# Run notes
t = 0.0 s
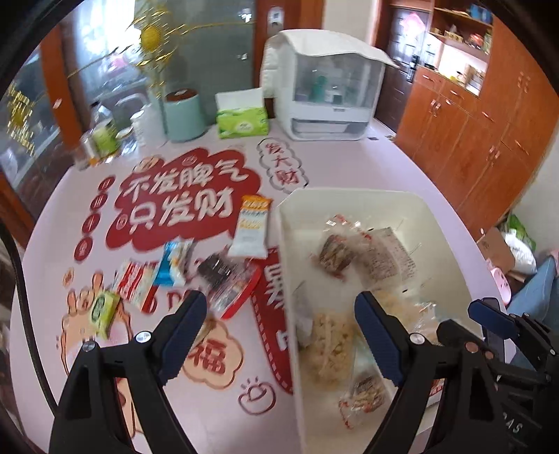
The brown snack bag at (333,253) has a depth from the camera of 11 in.
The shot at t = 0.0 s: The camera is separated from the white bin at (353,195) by 11 in.
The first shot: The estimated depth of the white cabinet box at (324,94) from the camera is 16 in.
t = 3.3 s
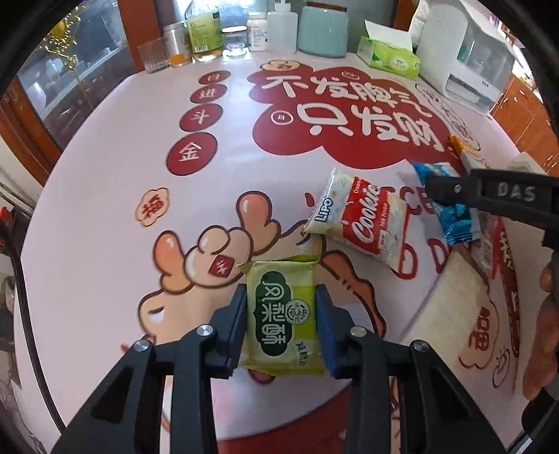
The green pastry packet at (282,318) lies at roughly 4 in from the camera.
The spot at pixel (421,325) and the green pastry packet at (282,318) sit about 4 in from each other.
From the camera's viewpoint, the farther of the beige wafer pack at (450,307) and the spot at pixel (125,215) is the spot at pixel (125,215).
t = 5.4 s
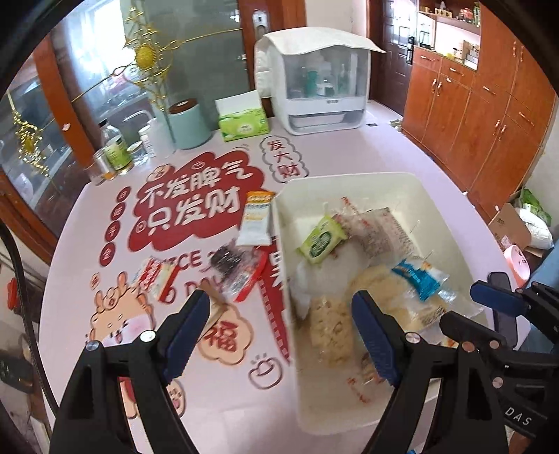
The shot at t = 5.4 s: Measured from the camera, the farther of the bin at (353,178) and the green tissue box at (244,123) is the green tissue box.
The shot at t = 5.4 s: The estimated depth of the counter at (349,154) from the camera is 19 in.
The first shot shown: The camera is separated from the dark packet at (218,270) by 11 in.
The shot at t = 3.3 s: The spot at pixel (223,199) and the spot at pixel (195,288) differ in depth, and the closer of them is the spot at pixel (195,288).
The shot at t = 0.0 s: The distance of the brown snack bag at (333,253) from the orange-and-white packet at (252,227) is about 5 in.
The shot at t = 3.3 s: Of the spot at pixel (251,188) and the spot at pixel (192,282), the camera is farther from the spot at pixel (251,188).
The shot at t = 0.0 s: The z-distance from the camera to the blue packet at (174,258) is 11 in.
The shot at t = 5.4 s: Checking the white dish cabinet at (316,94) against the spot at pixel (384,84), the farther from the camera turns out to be the spot at pixel (384,84).
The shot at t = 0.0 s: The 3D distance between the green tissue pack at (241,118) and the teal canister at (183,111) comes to 6 in.
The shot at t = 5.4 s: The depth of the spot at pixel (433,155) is 59 in.
